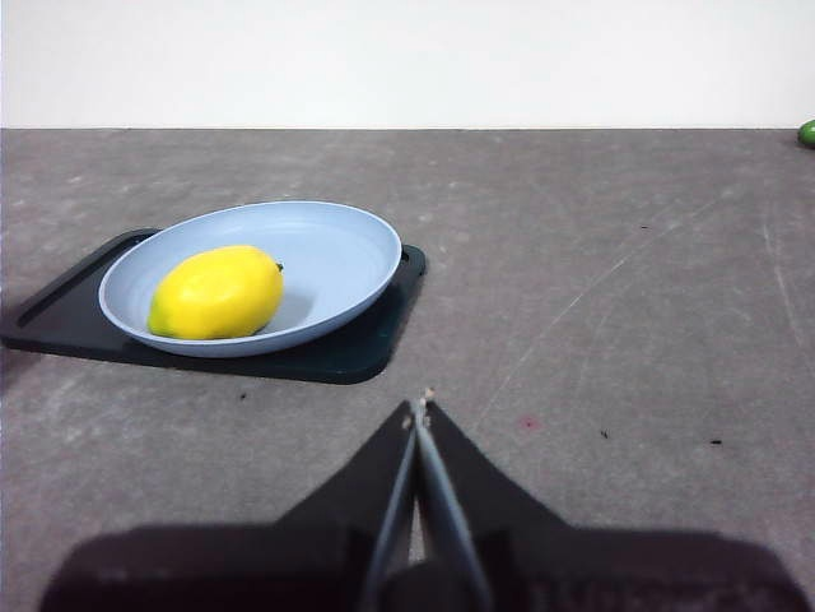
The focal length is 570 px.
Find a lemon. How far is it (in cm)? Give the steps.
Position in the image: (218, 292)
Endpoints: (215, 249), (215, 338)
Apparent size = 338 - 249 = 89 px
Physical size ≈ 5.5 cm
Depth = focal length * physical size / apparent size = 570 * 5.5 / 89 = 35.2 cm
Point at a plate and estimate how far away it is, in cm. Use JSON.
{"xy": [339, 247], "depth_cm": 44.2}
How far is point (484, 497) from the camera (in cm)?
8.7
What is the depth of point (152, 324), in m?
0.33
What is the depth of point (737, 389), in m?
0.31
